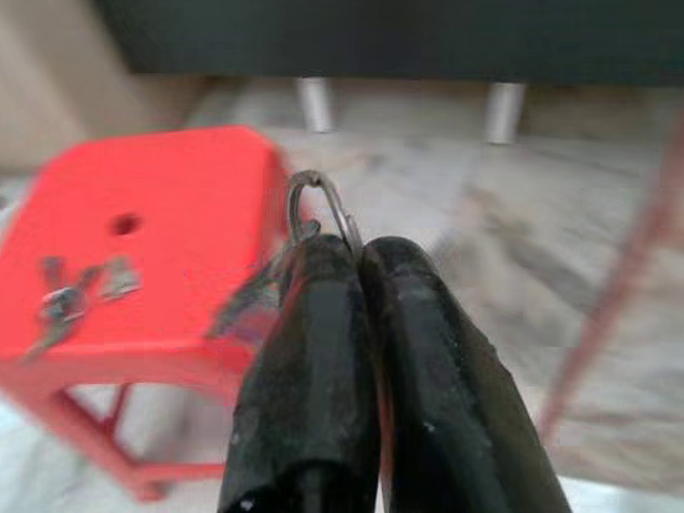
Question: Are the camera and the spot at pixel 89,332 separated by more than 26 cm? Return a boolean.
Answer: true

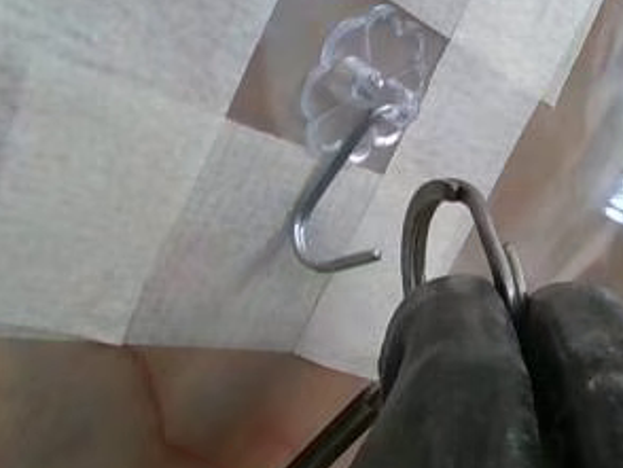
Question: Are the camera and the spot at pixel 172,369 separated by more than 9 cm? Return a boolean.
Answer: true

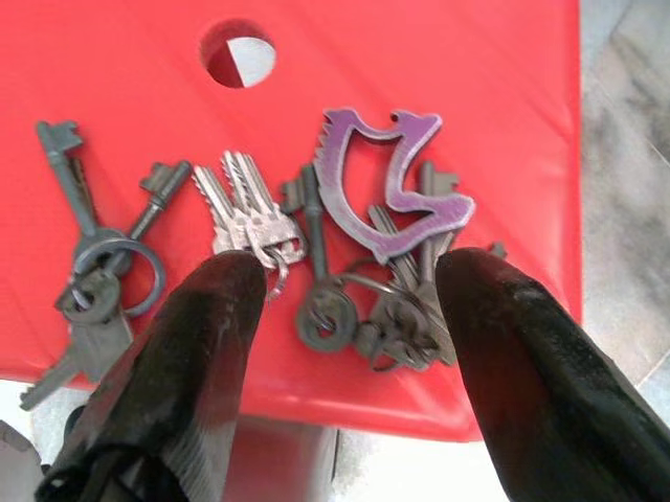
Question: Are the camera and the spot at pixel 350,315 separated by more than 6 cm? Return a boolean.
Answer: true

